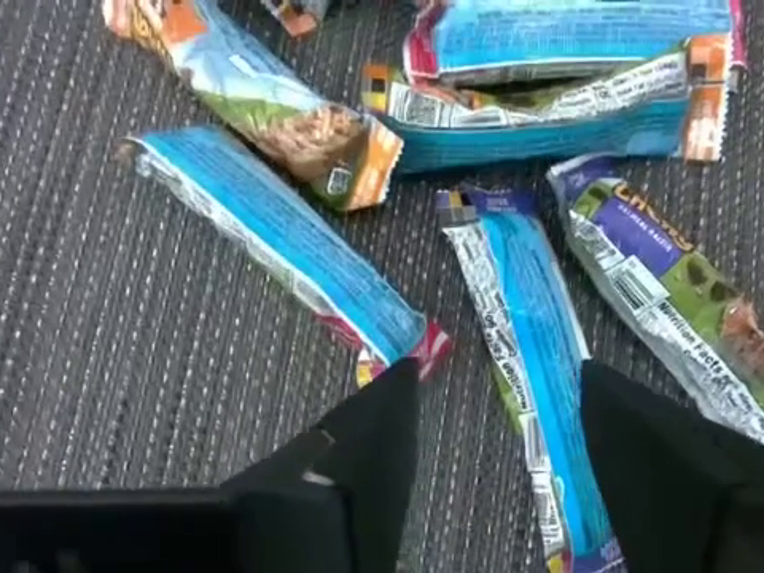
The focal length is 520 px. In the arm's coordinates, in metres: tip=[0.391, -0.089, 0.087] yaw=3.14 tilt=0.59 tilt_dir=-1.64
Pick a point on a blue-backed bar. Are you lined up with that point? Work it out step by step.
Blue-backed bar: at (527, 341)
Where the gripper would land: (473, 395)
Error right in the picture ≈ 0.016 m
Error up in the picture ≈ 0.017 m
Picture right, in the arm's axes = (cos(yaw), sin(yaw)) = (cos(3.14), sin(3.14)) = (-1.000, 0.002)
Picture up, in the arm's axes = (-sin(yaw), cos(yaw)) = (-0.002, -1.000)
Move = error right · picture right + error up · picture up = 0.016 · (-1.000, 0.002) + 0.017 · (-0.002, -1.000) = (-0.016, -0.017) m
Target = tip + move = (0.391, -0.089) + (-0.016, -0.017) = (0.375, -0.106) m
Length of the move = √((-0.016)² + (-0.017)²) = 0.023 m
Lined up (within 0.02 m)? 0.023 ≥ 0.02, so no
